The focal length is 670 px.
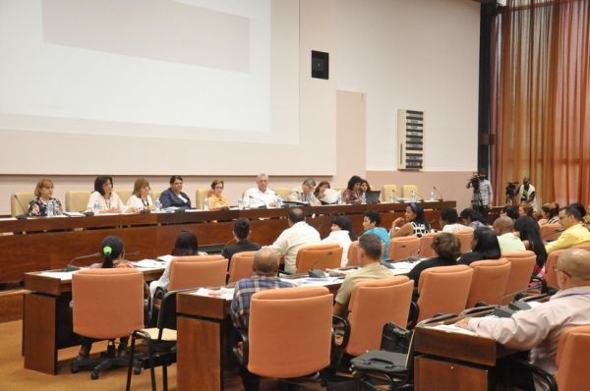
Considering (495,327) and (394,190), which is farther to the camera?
(394,190)

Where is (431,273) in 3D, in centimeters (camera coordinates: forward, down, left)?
(422, 49, -85)

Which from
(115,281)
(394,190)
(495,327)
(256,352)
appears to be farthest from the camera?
(394,190)

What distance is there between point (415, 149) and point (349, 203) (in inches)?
191

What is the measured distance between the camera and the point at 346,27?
13352 millimetres

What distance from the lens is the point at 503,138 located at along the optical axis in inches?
632

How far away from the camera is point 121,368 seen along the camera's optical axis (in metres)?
4.71

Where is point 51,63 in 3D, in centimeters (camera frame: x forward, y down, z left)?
(852, -167, 307)

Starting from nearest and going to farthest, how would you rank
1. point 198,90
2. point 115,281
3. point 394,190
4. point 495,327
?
point 495,327
point 115,281
point 198,90
point 394,190

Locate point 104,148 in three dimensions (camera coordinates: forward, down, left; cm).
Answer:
(914, -63, 258)

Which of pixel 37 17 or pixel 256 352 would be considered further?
pixel 37 17

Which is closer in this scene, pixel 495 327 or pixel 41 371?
pixel 495 327

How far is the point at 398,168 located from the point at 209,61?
554cm

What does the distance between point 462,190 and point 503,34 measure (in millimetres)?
3841

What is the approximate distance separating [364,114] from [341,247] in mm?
7995

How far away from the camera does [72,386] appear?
4.30 m

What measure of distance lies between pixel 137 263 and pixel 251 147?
583 cm

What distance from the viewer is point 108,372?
15.1 ft

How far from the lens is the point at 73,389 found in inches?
167

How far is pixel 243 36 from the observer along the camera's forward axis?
35.3ft

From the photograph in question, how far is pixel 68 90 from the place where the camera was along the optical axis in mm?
8695

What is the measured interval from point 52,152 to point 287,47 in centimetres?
464

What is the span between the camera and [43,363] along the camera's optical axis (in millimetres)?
4598
